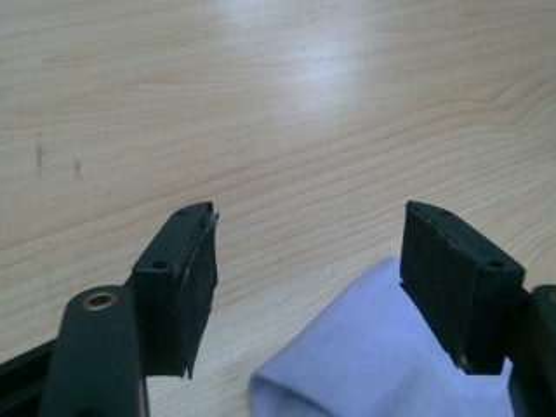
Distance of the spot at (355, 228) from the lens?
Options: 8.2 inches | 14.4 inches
8.2 inches
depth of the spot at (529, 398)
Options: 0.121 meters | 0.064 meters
0.064 meters
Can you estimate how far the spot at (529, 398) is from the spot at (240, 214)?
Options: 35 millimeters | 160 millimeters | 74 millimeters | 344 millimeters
160 millimeters
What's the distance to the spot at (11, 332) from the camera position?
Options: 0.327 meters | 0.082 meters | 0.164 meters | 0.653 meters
0.164 meters
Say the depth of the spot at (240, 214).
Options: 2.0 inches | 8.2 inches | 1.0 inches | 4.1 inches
8.2 inches
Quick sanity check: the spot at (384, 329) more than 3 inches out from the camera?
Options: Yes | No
Yes
